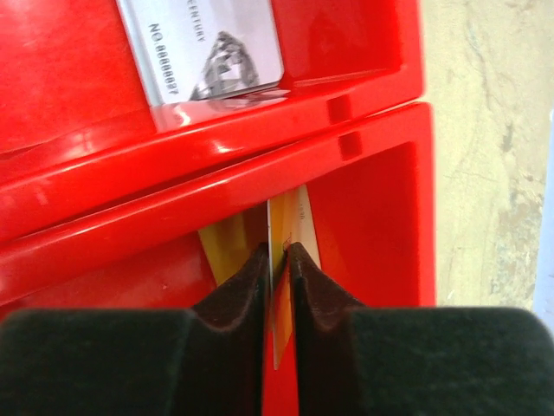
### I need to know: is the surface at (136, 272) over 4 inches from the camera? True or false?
True

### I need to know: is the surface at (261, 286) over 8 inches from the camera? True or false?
False

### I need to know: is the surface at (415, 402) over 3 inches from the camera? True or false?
False

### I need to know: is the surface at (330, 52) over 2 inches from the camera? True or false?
True

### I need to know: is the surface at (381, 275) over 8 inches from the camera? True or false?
False

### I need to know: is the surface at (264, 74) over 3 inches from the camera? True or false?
True

